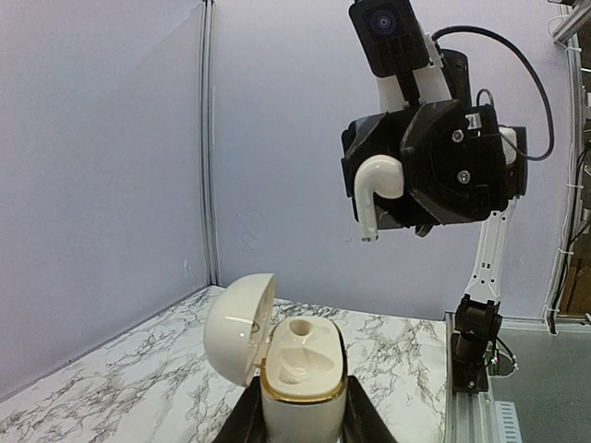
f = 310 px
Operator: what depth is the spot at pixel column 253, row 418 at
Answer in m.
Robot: 0.068 m
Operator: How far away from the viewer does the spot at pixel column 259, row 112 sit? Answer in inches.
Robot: 33.0 in
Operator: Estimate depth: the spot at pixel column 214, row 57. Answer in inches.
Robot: 33.8 in
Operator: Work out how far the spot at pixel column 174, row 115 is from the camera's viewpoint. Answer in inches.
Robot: 31.6 in
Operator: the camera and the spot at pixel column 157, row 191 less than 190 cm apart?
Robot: Yes
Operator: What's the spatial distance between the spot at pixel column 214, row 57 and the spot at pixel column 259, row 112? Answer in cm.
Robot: 25.9 cm
